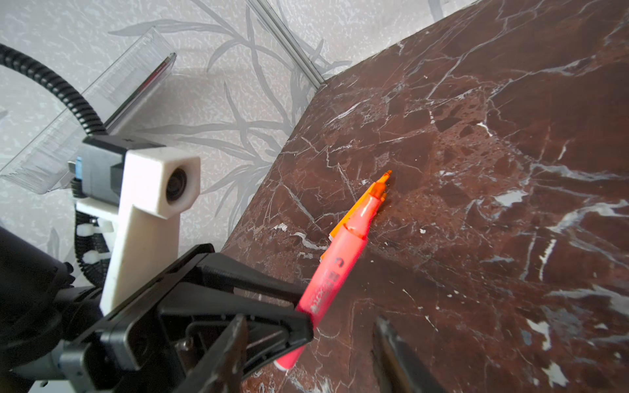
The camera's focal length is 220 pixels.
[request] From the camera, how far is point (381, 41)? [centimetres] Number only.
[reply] 55.6
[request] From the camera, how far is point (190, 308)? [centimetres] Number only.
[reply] 11.4
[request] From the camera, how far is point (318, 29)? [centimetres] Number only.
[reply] 62.8
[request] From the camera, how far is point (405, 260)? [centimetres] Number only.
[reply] 23.5
